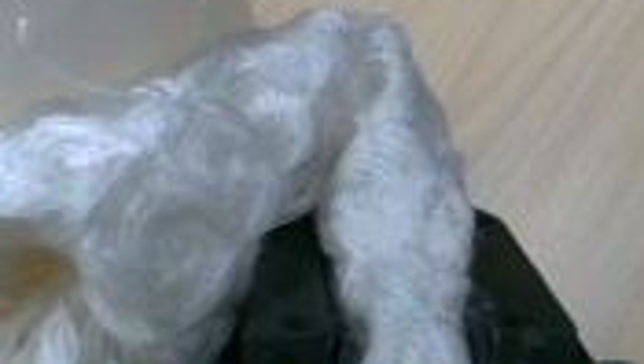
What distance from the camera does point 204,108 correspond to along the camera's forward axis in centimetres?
9.1

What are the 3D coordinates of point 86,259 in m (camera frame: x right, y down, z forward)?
(-0.025, 0.008, 0.084)

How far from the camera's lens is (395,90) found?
9.7 cm

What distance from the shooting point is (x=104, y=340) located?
3.54 inches

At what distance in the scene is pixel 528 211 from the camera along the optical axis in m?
0.200

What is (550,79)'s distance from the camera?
22.2 cm

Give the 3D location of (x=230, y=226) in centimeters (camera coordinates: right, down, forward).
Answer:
(-1.0, 0.5, 8.9)

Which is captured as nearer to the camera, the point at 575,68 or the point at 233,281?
the point at 233,281

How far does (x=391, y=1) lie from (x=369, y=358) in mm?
191

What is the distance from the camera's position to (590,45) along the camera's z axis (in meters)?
0.225

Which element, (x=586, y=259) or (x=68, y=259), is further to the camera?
(x=586, y=259)

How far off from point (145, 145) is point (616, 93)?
0.161m

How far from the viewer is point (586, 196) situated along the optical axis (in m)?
0.198

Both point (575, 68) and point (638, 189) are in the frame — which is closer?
point (638, 189)

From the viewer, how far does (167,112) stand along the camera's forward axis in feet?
0.294

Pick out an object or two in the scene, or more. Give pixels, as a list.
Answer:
- white mesh cloth (134, 266)

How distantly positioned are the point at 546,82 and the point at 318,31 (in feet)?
0.447

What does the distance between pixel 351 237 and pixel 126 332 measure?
26 millimetres
